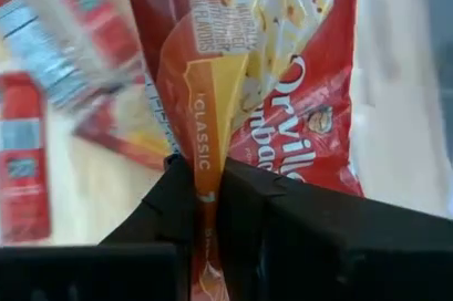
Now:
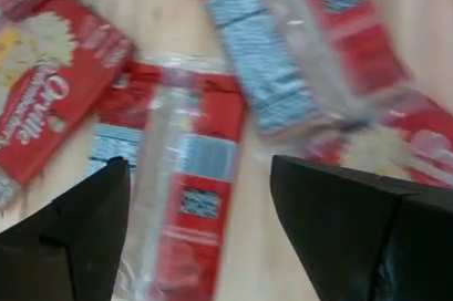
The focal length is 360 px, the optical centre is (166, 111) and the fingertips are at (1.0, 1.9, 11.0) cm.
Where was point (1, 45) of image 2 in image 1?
out of view
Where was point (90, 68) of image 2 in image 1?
out of view
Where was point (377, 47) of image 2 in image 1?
[119, 32]
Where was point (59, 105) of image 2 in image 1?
out of view
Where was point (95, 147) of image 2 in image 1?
out of view
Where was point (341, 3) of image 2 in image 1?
[89, 5]
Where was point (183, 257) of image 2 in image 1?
[19, 206]
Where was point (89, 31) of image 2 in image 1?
out of view
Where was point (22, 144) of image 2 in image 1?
out of view
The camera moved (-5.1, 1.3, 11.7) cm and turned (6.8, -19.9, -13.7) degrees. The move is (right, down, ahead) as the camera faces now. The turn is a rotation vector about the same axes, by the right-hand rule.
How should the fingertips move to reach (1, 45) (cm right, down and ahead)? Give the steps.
Match in image 1: out of view, so can't triangulate
Estimated depth ≈ 26.7 cm
Right of the camera = (x - centre x) × depth / focal length = (1 - 166) × 26.7 / 360 = -12.2 cm
Down from the camera = (y - centre y) × depth / focal length = (45 - 111) × 26.7 / 360 = -4.9 cm
Offset = (right, down, depth) - fingertips = (-12.2, -4.9, 26.7) - (1.0, 1.9, 11.0) = (-13.2, -6.8, 15.7) cm
Is that point where the fingertips would close? no
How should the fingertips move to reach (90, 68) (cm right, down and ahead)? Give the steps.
Match in image 1: out of view, so can't triangulate
Estimated depth ≈ 25.6 cm
Right of the camera = (x - centre x) × depth / focal length = (90 - 166) × 25.6 / 360 = -5.4 cm
Down from the camera = (y - centre y) × depth / focal length = (68 - 111) × 25.6 / 360 = -3.1 cm
Offset = (right, down, depth) - fingertips = (-5.4, -3.1, 25.6) - (1.0, 1.9, 11.0) = (-6.4, -5.0, 14.6) cm
Is that point where the fingertips would close? no
